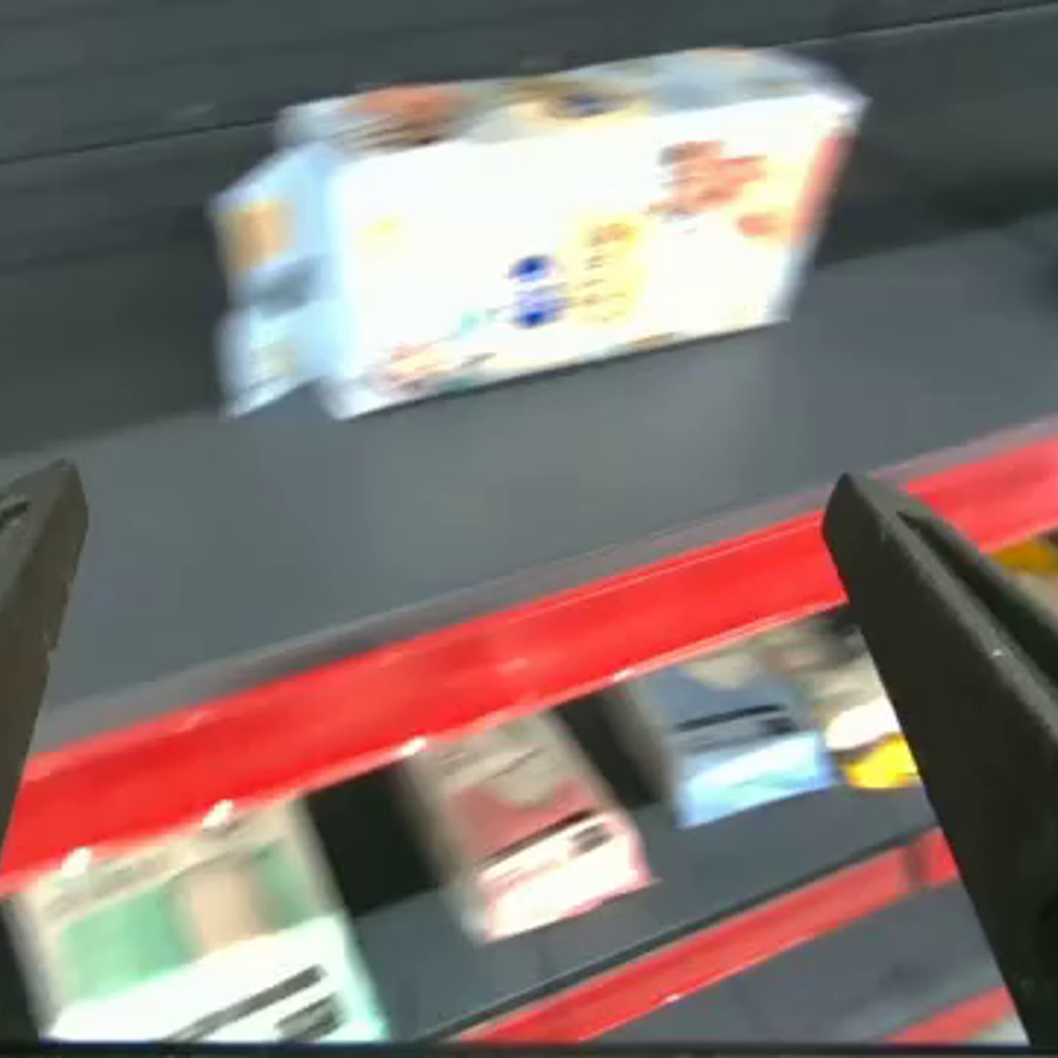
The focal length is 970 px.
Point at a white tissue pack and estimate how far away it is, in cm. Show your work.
Position in the image: (539, 218)
Opposite edges: (521, 76), (557, 368)
Span in the image = sqrt((557 - 521)^2 + (368 - 76)^2) = 294 px
Actual span ≈ 10.9 cm
Depth = focal length * actual span / span in the image = 970 * 10.9 / 294 = 36.0 cm
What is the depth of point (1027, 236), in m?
0.481
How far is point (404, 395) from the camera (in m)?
0.372
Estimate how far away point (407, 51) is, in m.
0.498
